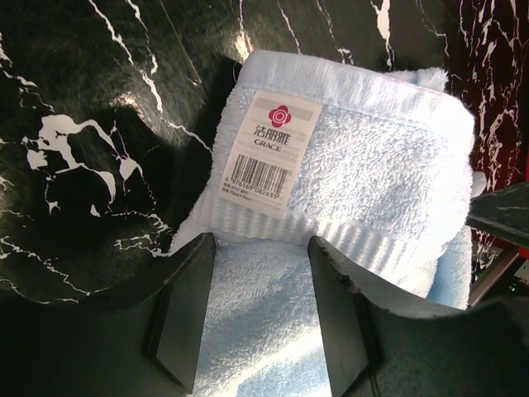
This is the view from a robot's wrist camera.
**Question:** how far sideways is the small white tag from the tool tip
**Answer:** 6 mm right

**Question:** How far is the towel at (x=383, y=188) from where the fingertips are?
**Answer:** about 59 mm

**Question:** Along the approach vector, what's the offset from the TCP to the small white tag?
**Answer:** about 30 mm

